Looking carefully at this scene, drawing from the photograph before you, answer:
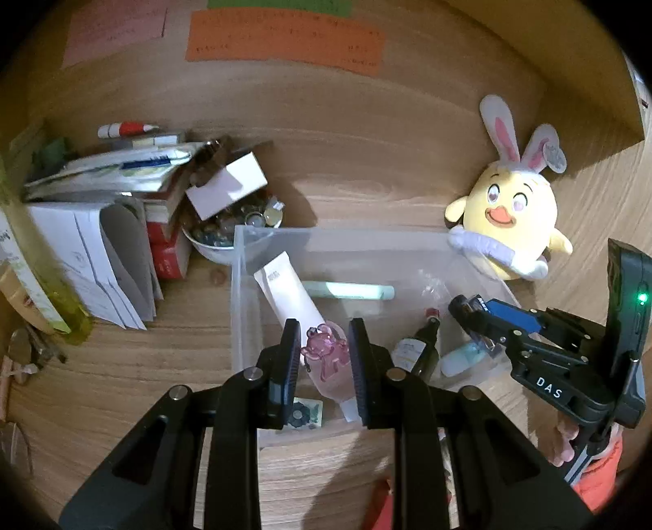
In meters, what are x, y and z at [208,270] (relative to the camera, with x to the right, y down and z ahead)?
(-0.130, 0.007, 0.257)

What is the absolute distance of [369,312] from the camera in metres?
0.25

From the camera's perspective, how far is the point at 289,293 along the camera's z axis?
186mm

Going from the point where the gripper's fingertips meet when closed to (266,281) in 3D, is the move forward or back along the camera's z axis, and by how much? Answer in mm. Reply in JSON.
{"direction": "forward", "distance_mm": 62}

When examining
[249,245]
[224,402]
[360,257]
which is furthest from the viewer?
[360,257]

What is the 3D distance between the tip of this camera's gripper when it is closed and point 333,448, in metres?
0.11

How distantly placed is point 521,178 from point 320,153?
0.28m

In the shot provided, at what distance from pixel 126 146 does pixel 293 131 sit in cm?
18.4

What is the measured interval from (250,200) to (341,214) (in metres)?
0.14

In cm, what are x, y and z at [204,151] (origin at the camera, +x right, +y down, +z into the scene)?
(-10.9, -10.1, 19.0)

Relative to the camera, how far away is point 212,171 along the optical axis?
0.613 ft

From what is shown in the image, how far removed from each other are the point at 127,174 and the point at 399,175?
32.3 centimetres

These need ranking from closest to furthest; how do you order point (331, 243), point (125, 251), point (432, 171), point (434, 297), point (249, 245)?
point (125, 251) < point (249, 245) < point (331, 243) < point (434, 297) < point (432, 171)

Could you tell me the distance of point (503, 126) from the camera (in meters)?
0.26

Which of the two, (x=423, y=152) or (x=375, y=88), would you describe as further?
(x=423, y=152)

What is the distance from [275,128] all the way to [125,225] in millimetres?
187

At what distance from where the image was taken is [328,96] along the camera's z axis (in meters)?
0.23

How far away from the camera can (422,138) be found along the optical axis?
29.1 cm

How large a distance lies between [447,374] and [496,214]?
226mm

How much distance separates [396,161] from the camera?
0.31m

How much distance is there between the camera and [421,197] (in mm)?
362

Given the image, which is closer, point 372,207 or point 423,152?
point 423,152

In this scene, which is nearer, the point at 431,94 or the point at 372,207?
the point at 431,94

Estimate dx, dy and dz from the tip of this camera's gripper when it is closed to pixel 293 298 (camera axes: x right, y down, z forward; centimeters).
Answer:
(-2.4, -0.9, 5.5)

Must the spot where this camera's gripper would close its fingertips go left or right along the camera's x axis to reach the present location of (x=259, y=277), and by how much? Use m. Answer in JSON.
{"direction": "left", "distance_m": 0.053}

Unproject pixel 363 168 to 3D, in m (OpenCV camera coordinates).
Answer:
(0.050, -0.124, 0.309)

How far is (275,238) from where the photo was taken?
0.21m
